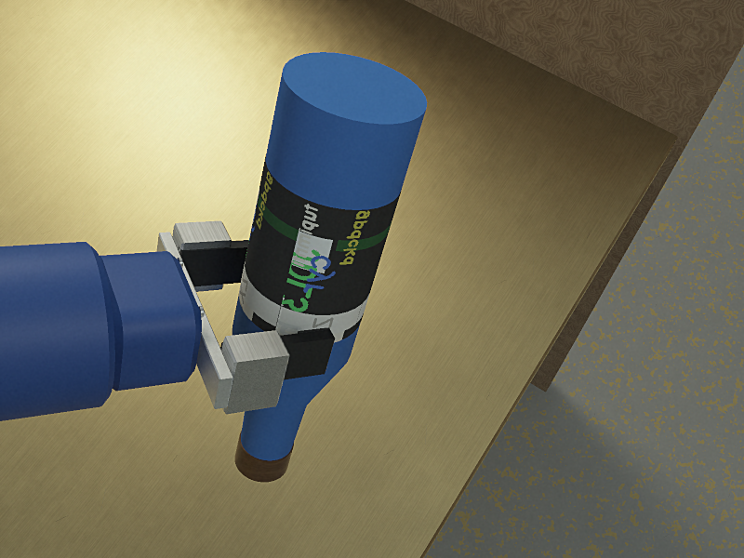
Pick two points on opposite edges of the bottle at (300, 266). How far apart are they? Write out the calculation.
Real size ~ 5.7 cm
Opposite edges: (246, 256), (372, 281)
Size in pixels = sqrt((372 - 246)**2 + (281 - 256)**2) = 128 px
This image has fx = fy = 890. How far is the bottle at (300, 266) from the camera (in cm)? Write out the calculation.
Distance from the camera = focal length * real size / size in pixels = 890 * 5.7 / 128 = 39.6 cm
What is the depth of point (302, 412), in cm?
46.3
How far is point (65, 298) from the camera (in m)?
0.35
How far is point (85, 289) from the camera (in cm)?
35.2
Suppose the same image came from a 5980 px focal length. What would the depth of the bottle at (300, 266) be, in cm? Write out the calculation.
Distance from the camera = focal length * real size / size in pixels = 5980 * 5.7 / 128 = 266.3 cm
